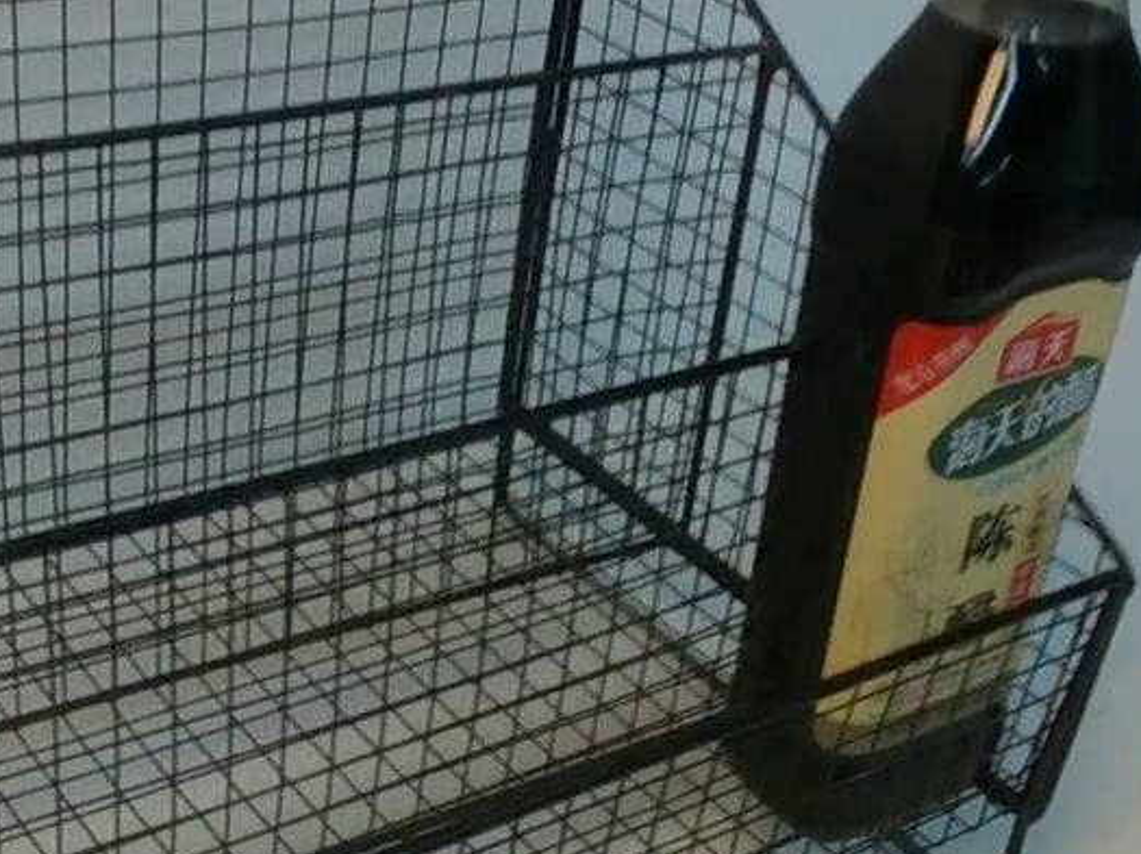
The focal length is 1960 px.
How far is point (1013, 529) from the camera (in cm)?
45.5
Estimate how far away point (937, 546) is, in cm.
44.5
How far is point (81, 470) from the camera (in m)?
0.629
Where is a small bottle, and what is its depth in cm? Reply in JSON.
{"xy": [992, 157], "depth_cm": 39.1}
